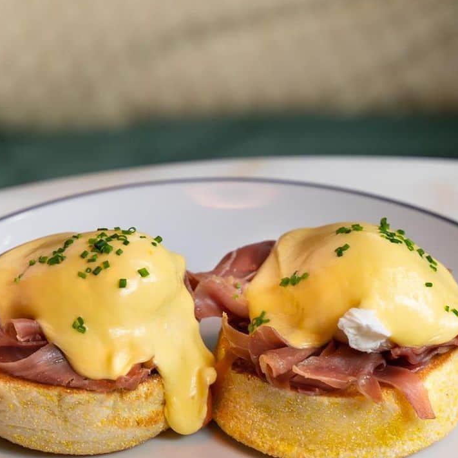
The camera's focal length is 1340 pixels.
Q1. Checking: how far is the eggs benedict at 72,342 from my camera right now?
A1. 0.460 m

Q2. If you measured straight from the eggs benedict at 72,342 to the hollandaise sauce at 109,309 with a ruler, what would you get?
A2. 0.017 m

